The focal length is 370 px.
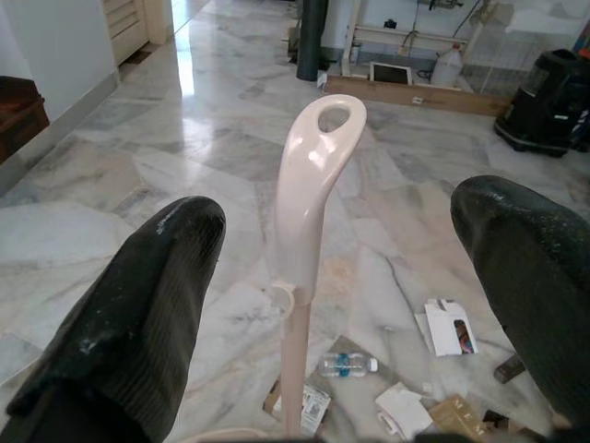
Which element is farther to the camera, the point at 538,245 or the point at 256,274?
the point at 256,274

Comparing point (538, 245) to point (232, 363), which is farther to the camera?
point (232, 363)

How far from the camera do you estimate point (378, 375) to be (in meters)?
0.919

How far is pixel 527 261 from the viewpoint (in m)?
0.070

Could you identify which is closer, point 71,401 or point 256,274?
point 71,401

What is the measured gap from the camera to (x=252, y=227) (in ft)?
4.129

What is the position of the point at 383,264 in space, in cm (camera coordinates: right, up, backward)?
(28.5, -15.1, -120.3)

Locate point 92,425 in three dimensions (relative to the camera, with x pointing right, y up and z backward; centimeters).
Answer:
(-4.3, -4.4, -7.8)

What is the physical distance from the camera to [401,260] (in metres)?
1.227

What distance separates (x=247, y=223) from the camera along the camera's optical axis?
1.271 m

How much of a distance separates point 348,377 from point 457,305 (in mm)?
386

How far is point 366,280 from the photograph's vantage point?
3.759ft

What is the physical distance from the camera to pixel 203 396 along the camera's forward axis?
32.92 inches

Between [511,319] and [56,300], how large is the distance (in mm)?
1130

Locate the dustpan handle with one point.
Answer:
(308, 203)

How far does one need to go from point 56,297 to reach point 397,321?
929 mm

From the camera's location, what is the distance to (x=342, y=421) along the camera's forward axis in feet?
2.714

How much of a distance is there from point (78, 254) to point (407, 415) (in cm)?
99.5
